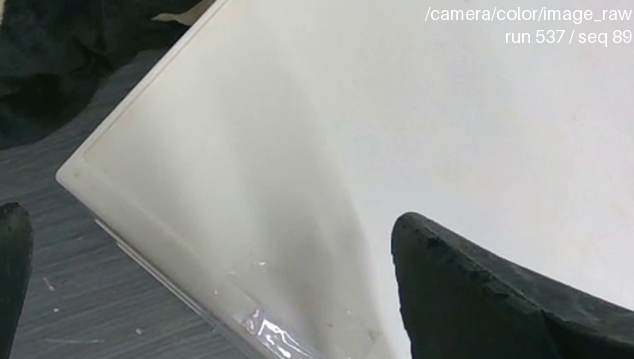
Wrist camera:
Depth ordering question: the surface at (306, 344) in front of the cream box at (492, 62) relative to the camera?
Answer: yes
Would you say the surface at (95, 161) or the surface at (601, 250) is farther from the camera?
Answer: surface at (601, 250)
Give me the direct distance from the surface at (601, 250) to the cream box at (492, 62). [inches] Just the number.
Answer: 2.6
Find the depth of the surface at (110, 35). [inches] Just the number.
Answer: 13.6
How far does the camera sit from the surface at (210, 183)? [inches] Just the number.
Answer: 6.9
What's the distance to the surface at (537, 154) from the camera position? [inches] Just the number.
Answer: 7.9
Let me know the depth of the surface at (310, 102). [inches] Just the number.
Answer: 7.4
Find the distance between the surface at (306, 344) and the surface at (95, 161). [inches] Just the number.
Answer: 3.1
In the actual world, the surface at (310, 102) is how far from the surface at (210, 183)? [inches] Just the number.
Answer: 1.6
